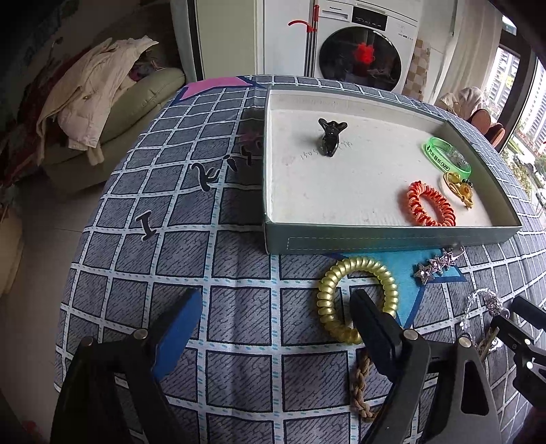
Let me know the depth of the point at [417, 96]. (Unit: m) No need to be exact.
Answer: 0.92 m
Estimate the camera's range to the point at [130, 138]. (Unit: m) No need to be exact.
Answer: 0.65 m
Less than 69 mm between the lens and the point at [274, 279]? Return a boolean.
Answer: false
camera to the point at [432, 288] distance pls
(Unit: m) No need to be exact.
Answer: 0.12 m
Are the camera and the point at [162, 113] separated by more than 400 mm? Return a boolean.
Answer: false
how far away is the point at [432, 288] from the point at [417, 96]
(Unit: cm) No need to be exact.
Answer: 148 cm
